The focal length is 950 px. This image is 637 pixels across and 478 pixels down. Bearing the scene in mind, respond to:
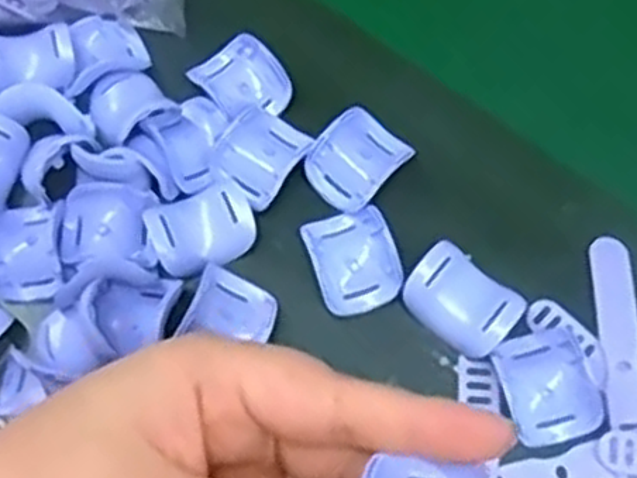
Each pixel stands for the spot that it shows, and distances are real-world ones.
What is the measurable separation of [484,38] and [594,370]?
1.459 feet

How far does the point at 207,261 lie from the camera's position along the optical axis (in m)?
0.355

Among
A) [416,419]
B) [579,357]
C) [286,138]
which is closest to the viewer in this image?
[416,419]

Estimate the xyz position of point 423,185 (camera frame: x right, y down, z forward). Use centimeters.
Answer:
(4.4, -2.3, 40.1)

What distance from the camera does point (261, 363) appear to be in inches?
9.83

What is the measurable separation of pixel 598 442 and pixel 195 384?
0.534 feet

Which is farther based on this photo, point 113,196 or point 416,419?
point 113,196

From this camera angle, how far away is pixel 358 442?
0.810 feet

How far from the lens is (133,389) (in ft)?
0.822

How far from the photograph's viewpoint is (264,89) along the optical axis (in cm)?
38.9

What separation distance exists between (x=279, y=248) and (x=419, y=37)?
0.450 meters

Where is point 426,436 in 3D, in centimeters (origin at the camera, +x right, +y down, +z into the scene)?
(2.7, 4.9, 24.5)

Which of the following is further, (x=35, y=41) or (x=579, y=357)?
(x=35, y=41)

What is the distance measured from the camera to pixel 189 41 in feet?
1.322

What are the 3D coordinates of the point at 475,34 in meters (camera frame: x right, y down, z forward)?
(0.124, -0.161, 0.750)

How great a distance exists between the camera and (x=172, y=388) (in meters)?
0.250

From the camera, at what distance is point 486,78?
0.763 meters

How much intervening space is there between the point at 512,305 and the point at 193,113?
0.145 meters

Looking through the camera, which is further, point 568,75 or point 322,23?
point 568,75

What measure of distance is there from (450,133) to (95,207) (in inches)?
5.79

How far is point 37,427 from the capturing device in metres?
0.255

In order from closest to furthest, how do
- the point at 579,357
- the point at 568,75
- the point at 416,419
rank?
the point at 416,419 < the point at 579,357 < the point at 568,75

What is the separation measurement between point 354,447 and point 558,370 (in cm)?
12.7
